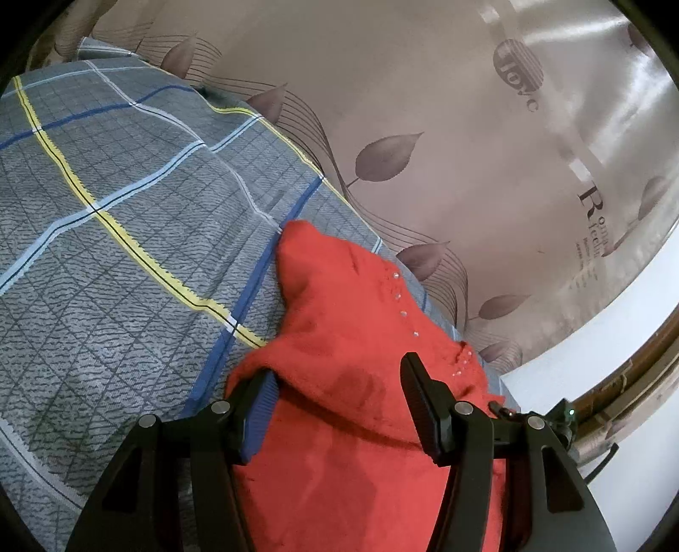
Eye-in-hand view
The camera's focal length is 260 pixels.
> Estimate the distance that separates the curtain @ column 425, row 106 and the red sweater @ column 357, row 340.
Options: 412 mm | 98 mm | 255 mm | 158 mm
255 mm
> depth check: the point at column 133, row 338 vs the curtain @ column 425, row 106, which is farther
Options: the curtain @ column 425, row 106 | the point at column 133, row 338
the curtain @ column 425, row 106
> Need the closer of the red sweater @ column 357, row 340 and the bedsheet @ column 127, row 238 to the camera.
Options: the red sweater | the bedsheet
the bedsheet
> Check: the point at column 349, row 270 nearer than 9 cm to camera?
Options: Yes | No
No
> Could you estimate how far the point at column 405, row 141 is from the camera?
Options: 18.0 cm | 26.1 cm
26.1 cm
